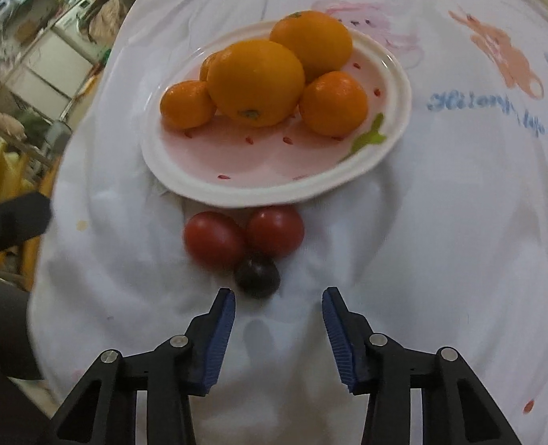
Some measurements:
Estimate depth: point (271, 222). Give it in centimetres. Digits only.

11.8

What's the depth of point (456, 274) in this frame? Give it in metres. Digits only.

0.098

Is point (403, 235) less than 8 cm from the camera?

No

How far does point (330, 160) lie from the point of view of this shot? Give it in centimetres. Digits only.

13.8

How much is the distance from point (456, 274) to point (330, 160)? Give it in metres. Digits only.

0.095

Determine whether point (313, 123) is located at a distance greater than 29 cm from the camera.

No

